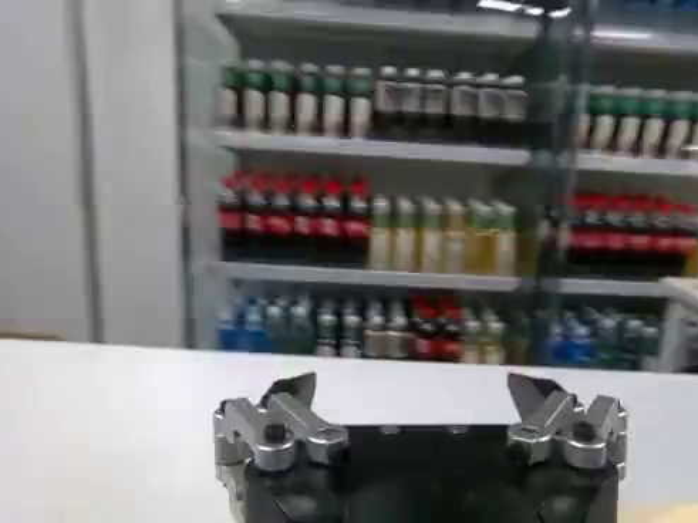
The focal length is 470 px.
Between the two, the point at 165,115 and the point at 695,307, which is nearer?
the point at 695,307

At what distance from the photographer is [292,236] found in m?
1.348

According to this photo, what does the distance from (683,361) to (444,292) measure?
68.9 centimetres

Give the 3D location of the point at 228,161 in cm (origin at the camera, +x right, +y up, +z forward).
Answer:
(-39.1, 32.7, 157.3)

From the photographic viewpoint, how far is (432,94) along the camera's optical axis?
1.290 metres

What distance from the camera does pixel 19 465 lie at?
388mm

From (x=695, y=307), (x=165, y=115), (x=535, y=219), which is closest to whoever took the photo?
(x=695, y=307)

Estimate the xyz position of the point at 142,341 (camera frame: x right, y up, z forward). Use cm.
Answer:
(-86.8, -34.1, 205.1)

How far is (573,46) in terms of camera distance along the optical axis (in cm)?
111.0

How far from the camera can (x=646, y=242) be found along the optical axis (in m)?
1.308

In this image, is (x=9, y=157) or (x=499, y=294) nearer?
(x=499, y=294)

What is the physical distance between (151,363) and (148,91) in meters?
1.590

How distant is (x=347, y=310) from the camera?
1.452 meters

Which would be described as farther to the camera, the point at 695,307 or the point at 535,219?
the point at 535,219

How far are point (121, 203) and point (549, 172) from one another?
1.609m

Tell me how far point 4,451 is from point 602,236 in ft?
4.555

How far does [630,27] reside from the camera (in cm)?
127.2

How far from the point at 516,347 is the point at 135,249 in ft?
4.990

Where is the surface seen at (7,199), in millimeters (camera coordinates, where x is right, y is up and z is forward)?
(-1351, 245, 1972)

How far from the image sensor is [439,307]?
1.418 meters

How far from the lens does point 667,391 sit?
1.745 ft

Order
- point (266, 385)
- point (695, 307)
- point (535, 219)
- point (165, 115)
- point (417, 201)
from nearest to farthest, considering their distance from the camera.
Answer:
point (266, 385), point (695, 307), point (535, 219), point (417, 201), point (165, 115)

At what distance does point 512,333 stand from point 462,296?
23.9 cm
